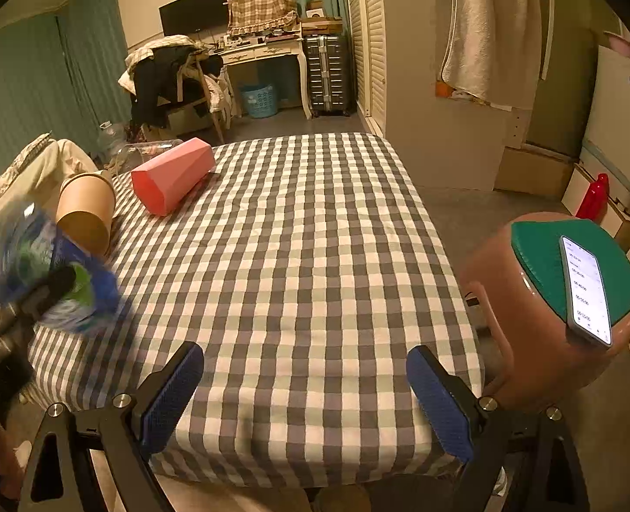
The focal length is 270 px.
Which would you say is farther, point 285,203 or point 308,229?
point 285,203

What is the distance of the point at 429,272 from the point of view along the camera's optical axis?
17.2cm

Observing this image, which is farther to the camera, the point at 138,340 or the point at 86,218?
the point at 86,218

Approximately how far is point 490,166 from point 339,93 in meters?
1.295

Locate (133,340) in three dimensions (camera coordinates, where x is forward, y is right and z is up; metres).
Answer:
(0.154, -0.131, -0.059)

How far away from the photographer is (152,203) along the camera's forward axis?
25.2cm

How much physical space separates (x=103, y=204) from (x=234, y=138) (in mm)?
1785

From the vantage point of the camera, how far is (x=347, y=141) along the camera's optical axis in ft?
1.104

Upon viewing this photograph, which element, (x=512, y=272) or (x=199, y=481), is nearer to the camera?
(x=199, y=481)

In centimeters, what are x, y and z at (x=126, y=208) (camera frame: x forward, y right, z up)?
(29.3, -25.2, 6.8)

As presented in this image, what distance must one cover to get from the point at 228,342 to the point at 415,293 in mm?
120

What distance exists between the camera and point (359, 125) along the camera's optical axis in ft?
5.742

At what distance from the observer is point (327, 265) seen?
187 millimetres

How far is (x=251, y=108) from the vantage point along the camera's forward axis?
6.741 feet

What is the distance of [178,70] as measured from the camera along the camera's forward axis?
104.1 centimetres

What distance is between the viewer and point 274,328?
0.156 m

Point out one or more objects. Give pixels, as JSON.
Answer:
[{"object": "lit phone", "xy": [585, 290]}]

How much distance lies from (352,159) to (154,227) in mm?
236
